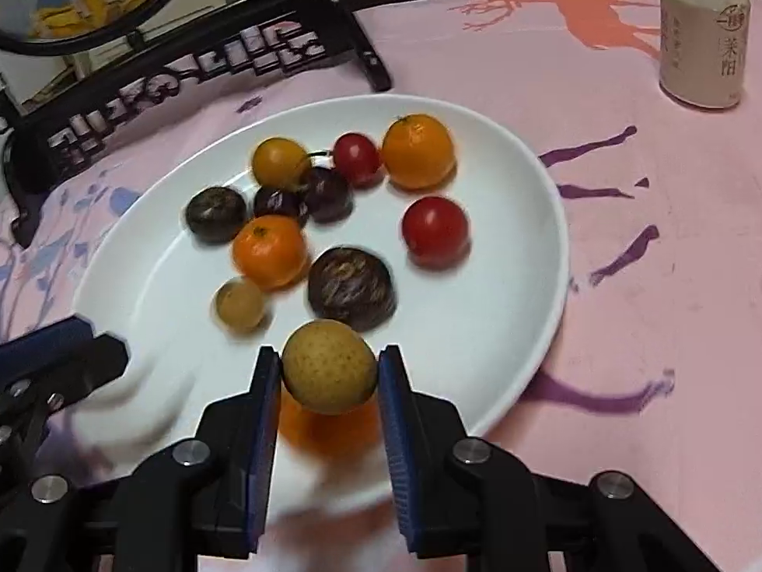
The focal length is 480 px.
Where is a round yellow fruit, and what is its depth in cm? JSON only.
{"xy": [328, 363], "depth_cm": 12.0}
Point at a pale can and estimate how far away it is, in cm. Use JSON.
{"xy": [704, 1], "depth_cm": 18.9}
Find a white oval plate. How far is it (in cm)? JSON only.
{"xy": [475, 328], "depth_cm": 18.9}
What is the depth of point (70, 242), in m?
0.363
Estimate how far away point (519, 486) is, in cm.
6.6
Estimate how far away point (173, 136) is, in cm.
43.1
